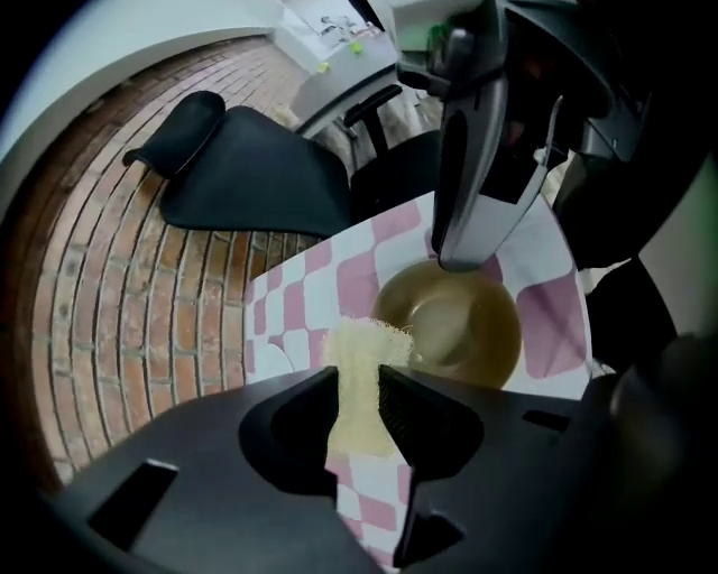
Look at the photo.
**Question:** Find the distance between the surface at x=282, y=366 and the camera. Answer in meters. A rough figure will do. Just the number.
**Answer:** 0.28

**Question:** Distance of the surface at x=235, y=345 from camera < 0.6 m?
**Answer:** yep

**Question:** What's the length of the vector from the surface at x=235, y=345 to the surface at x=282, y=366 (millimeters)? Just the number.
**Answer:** 201

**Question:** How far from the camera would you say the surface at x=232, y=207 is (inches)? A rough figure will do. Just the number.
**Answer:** 11

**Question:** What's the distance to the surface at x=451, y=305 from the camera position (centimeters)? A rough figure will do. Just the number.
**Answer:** 15

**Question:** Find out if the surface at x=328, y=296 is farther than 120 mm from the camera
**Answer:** yep

